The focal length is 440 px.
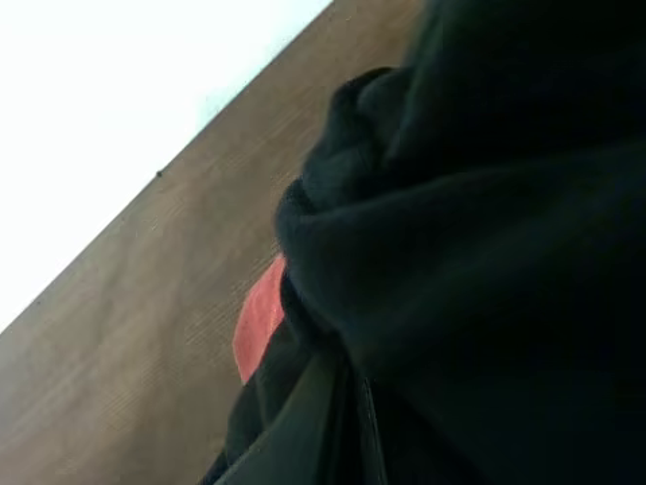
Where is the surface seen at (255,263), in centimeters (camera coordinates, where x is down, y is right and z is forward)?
(1.1, -3.6, 24.0)

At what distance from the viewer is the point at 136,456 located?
26.3cm

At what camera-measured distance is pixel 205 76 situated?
0.858ft

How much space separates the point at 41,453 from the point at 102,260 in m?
0.141

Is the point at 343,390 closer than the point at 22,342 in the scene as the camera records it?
Yes

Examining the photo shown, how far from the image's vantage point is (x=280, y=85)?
0.845 ft

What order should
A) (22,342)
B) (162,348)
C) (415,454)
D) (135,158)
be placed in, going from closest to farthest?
(415,454)
(162,348)
(135,158)
(22,342)

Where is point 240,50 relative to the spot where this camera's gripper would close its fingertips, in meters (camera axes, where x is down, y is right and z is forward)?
(-0.145, -0.054, 0.160)

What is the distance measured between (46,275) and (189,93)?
0.656 ft

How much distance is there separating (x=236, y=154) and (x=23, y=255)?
0.187 metres

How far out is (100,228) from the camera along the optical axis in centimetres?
33.3

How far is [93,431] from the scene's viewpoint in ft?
0.954

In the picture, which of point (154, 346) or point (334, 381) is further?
point (154, 346)

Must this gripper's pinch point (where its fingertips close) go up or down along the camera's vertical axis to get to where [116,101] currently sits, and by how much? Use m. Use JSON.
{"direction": "up", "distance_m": 0.115}

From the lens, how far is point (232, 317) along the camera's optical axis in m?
0.242

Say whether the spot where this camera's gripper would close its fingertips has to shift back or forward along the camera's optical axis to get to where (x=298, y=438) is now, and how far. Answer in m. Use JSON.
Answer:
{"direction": "back", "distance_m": 0.040}

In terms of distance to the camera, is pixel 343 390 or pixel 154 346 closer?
pixel 343 390

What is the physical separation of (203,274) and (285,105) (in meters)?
0.109

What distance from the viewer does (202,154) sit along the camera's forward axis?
0.286m

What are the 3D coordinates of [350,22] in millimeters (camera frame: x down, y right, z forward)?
(-120, 15, 237)

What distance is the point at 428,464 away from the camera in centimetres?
4.9

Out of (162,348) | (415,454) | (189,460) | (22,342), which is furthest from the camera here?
(22,342)

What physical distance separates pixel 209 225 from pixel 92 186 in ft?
0.313

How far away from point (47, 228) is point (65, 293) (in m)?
0.057

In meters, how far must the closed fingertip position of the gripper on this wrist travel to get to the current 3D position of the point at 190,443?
0.181

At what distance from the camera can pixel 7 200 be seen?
0.936ft

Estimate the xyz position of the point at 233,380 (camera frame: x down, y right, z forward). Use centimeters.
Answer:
(7.2, -4.6, 23.2)
